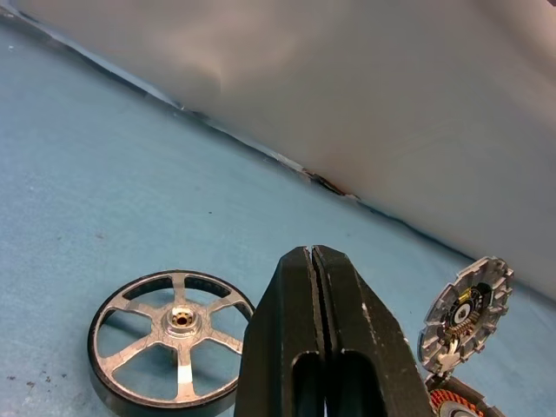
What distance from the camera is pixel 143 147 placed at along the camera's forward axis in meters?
0.325

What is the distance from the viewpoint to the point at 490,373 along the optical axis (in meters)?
0.347

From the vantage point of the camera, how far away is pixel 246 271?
0.859 ft

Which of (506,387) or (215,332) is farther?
(506,387)

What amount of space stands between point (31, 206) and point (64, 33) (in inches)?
13.13

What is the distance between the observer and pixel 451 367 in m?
0.234

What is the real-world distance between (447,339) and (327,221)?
0.228 metres

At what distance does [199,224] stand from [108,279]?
9.9 centimetres

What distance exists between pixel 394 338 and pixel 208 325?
0.378 ft

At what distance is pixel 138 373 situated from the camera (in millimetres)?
154

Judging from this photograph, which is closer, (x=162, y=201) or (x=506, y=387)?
(x=162, y=201)

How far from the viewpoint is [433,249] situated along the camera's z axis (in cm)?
58.8

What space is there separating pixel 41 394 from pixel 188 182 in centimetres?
21.5

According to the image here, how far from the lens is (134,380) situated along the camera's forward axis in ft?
0.491

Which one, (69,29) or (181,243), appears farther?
(69,29)

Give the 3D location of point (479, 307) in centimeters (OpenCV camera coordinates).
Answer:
(13.9, 6.5, 23.6)

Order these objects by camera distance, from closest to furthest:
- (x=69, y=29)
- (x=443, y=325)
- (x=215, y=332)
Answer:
(x=215, y=332), (x=443, y=325), (x=69, y=29)

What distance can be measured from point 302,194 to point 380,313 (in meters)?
0.398

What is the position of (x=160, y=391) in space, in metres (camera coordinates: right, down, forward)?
(-0.053, 0.080, 0.153)

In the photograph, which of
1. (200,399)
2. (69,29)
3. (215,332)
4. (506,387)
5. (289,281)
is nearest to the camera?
(289,281)

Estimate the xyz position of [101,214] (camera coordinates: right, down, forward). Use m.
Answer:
(-0.116, 0.001, 0.222)

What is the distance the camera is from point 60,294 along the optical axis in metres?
0.163

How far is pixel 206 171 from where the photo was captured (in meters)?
0.358
